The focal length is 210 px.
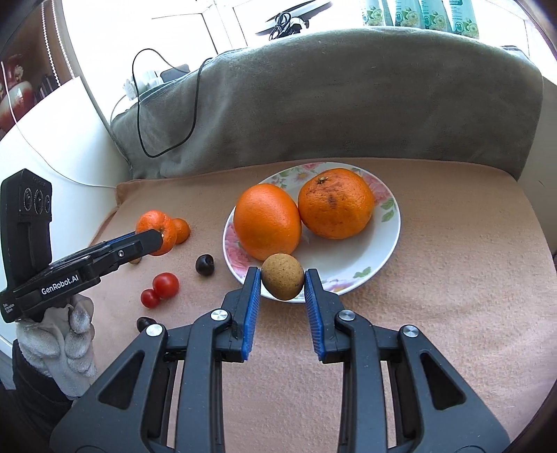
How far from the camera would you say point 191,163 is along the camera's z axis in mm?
346

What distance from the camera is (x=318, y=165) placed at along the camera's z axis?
26.3 cm

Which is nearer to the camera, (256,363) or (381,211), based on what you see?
(256,363)

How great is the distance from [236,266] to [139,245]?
0.295 ft

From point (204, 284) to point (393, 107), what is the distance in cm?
30.0

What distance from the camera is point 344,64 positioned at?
0.593ft

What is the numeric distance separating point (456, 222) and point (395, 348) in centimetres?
19.2

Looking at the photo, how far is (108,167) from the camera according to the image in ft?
1.364

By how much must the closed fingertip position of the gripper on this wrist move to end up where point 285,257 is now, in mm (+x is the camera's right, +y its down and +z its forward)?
(2, -15, -8)

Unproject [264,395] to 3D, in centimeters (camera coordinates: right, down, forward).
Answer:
(-1.2, 13.7, 12.5)

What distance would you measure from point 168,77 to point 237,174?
0.828 feet

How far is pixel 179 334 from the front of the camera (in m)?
0.070

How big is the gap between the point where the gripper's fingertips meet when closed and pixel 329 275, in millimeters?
62

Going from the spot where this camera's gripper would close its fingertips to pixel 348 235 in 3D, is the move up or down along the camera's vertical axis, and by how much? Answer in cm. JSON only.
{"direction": "up", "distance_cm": 2.2}

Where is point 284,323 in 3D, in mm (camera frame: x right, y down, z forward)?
(4, 89, 170)

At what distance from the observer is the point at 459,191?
0.632ft

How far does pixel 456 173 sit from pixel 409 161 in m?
0.072

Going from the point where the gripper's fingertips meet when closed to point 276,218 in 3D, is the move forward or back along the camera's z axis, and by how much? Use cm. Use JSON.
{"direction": "forward", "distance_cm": 5.0}

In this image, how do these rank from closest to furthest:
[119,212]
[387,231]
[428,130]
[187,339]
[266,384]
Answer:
[187,339]
[266,384]
[387,231]
[428,130]
[119,212]

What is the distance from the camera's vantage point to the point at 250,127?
0.268 m

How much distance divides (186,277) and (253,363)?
138 mm

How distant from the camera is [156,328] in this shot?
6.5 cm

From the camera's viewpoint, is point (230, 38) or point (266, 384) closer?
point (266, 384)

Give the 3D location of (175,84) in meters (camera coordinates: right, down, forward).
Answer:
(-0.165, -0.214, 0.262)

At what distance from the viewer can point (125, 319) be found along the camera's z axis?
0.689 ft

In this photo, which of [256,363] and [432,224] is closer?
[256,363]

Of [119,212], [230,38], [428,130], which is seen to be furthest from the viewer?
[230,38]
